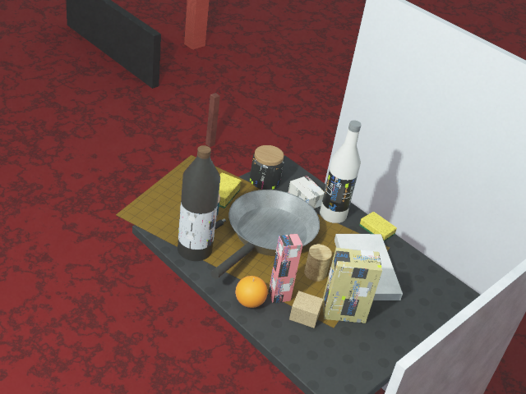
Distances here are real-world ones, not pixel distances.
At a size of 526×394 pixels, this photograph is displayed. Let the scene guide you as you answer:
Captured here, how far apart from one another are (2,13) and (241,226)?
3.284 meters

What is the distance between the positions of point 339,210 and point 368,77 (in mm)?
469

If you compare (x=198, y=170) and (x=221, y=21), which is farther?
(x=221, y=21)

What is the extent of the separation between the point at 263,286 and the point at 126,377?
1109 mm

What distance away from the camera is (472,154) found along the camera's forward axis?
2.047 m

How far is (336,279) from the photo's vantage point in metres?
1.658

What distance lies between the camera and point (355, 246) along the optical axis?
6.293 feet

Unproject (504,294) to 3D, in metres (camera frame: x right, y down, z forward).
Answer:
(0.502, 0.203, 1.542)

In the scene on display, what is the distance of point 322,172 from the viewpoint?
3712 mm

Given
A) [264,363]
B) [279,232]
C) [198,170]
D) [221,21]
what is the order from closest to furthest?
[198,170] < [279,232] < [264,363] < [221,21]

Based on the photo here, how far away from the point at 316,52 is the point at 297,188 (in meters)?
2.817

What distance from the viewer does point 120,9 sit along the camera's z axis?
4098mm

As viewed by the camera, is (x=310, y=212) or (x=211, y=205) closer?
(x=211, y=205)

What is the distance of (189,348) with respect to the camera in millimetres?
2752

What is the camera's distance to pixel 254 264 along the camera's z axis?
1855 mm

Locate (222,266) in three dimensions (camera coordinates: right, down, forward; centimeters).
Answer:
(-9.5, 16.3, 173.6)

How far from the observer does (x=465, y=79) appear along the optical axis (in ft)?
6.475
